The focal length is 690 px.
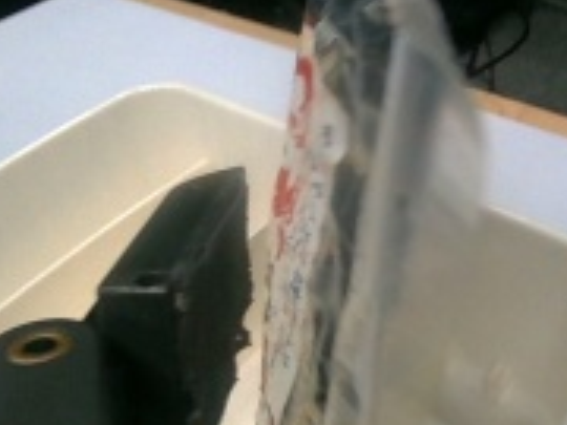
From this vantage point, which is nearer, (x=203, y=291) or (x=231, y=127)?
(x=203, y=291)

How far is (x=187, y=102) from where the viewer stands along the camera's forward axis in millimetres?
317

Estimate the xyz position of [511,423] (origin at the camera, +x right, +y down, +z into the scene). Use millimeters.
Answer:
(89, 82, 260)

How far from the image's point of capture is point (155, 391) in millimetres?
73

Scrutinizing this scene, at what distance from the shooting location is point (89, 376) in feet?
0.21

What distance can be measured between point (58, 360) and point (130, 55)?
0.51m

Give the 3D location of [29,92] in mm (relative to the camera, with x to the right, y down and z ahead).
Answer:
(-188, -90, 529)

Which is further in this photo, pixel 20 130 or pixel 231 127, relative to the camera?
pixel 20 130

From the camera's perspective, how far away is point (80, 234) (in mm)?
322

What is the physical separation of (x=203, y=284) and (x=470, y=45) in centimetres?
173.7

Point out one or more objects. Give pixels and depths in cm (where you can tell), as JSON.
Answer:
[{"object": "snack bag", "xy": [376, 206]}, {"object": "cream tray", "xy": [1, 240], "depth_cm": 29.7}]

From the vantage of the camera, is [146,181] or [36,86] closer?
[146,181]

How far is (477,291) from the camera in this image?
252mm

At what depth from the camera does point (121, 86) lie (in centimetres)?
51.6

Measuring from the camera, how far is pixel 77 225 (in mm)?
320

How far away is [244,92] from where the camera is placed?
48.6cm

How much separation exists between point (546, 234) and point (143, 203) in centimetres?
17.9
